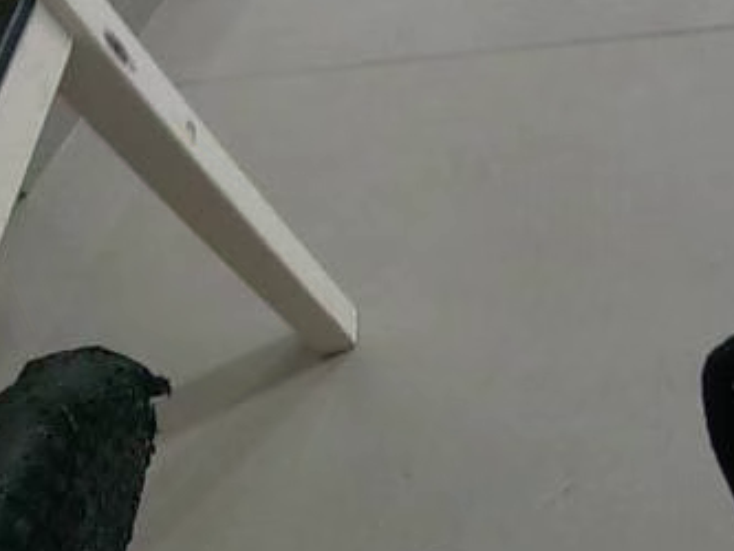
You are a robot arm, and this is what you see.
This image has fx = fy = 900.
The picture puts point (x=501, y=192) at a depth of 25 inches.
Of point (x=225, y=393) and point (x=397, y=67), the camera is farther from point (x=397, y=67).
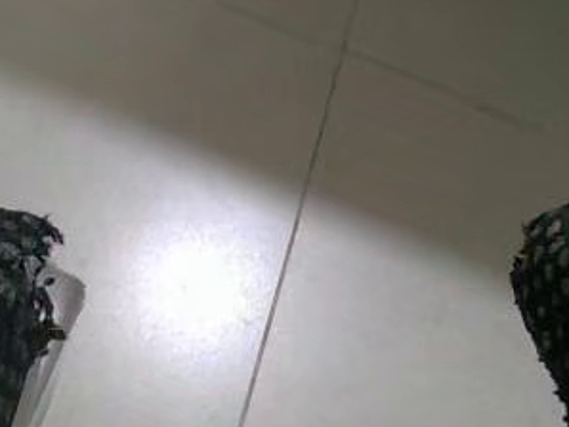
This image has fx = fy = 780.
The picture puts point (x=163, y=307) at a depth of 23 inches.
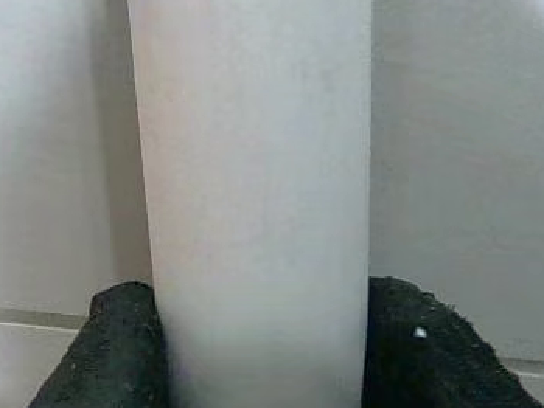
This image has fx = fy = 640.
The picture puts point (x=390, y=379) at a depth of 3 inches.
